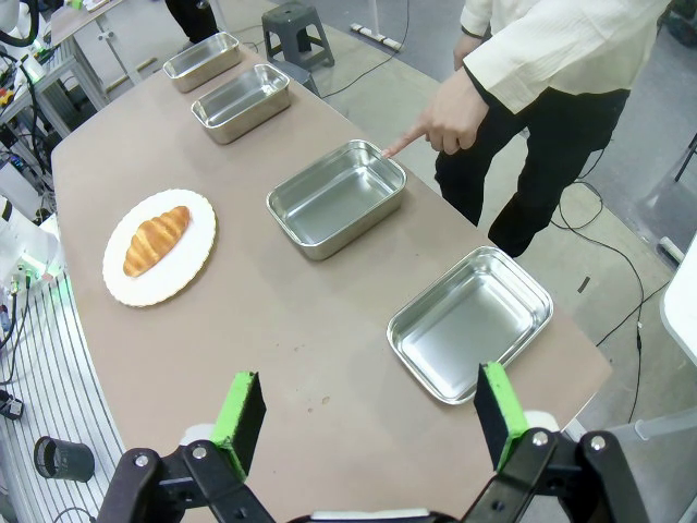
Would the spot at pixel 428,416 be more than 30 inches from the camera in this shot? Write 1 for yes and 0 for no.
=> 0
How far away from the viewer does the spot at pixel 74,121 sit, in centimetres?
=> Looks like 138.4 centimetres.
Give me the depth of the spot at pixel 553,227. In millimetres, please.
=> Roughly 1540 millimetres from the viewpoint.
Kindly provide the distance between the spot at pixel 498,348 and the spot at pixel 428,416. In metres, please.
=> Close to 0.123 metres.
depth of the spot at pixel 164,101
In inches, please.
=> About 32.4 inches from the camera.
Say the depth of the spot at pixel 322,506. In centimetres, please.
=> The camera is 40.5 centimetres from the spot at pixel 322,506.
